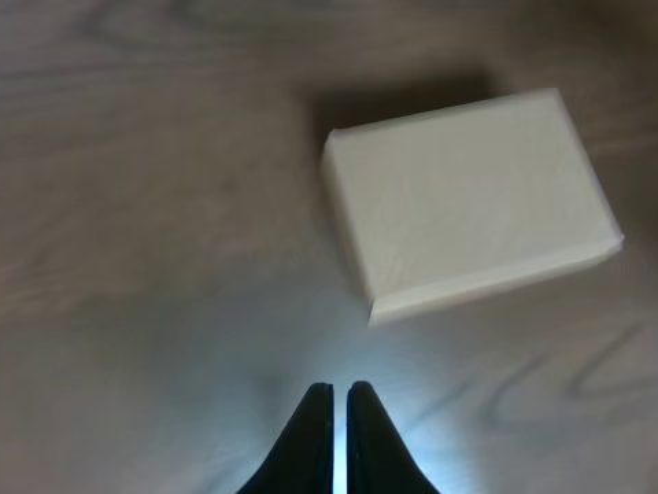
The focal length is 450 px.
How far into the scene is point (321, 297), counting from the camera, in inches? 17.5 inches
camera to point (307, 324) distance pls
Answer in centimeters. 44.4 centimeters
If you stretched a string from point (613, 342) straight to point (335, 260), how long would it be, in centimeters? 30.9 centimeters
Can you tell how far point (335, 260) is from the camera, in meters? 0.448 meters
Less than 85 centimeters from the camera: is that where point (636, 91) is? yes
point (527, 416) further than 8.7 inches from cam yes
